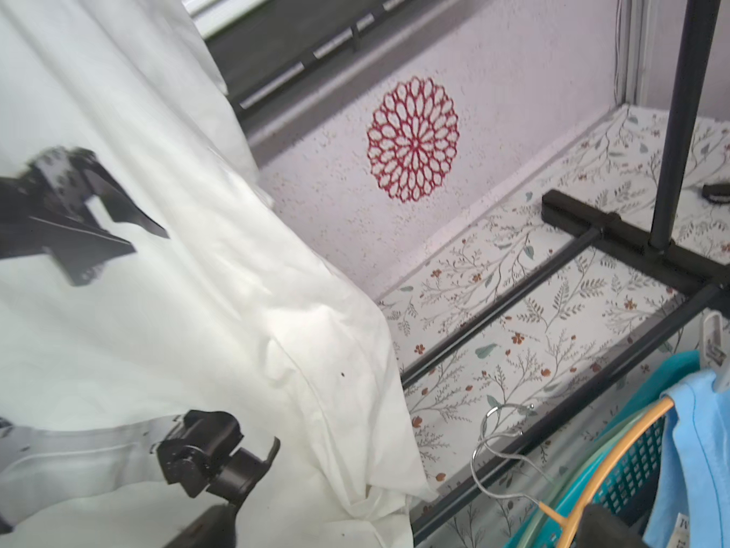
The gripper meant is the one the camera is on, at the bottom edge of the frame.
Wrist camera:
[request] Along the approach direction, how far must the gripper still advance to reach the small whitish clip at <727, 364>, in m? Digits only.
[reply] 0.137
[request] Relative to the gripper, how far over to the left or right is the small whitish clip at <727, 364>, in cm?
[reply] right 20.6
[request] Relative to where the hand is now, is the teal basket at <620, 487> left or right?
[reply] right
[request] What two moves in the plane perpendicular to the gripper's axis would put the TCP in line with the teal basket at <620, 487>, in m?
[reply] right 0.159 / down 0.146
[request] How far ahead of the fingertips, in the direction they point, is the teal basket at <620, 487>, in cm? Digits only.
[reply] 13.1
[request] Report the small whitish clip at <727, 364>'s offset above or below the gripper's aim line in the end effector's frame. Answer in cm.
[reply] down 4.3
